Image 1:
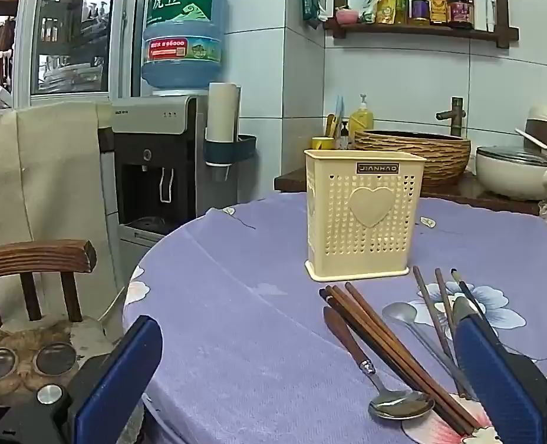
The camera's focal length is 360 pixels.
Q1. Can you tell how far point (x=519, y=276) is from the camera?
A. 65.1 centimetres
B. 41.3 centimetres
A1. B

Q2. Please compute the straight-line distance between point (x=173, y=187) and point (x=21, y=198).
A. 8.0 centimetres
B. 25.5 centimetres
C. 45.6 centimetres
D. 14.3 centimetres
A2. C

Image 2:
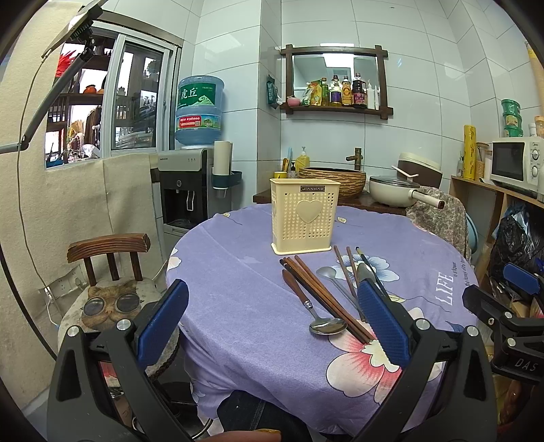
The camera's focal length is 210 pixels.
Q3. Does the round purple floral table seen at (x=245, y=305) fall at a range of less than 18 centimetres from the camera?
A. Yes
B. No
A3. B

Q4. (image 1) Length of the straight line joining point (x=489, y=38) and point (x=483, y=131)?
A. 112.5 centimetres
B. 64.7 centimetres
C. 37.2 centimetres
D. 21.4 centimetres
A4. C

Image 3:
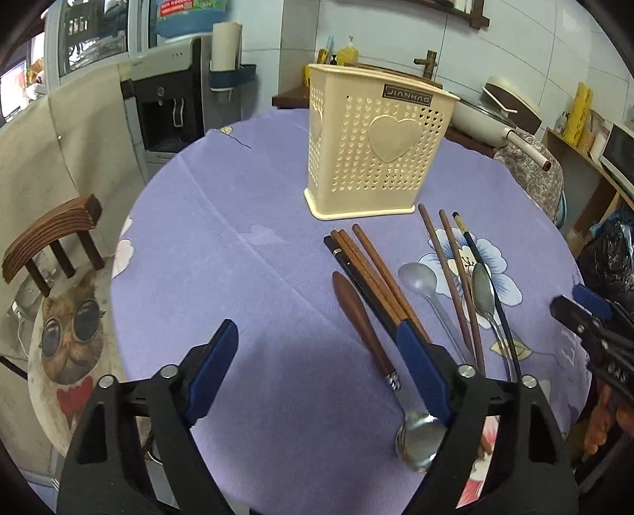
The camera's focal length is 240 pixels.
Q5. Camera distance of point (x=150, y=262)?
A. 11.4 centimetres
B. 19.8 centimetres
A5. B

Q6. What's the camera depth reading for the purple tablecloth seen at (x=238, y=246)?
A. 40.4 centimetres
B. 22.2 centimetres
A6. B

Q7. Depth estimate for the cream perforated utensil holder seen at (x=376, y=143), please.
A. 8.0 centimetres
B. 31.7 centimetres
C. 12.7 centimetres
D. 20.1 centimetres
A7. D

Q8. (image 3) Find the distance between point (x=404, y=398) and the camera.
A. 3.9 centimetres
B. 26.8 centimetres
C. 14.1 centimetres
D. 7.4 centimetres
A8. C

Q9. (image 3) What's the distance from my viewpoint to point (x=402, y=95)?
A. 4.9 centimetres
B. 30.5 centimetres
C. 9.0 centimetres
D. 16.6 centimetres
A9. D

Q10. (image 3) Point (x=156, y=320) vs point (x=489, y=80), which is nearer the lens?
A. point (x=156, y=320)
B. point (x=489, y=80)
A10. A

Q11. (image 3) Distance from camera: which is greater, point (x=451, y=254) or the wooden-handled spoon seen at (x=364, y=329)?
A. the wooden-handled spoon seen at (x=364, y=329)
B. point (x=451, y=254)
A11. B

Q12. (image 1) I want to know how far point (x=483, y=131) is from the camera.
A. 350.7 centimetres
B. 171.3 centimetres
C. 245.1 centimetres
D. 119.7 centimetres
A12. D

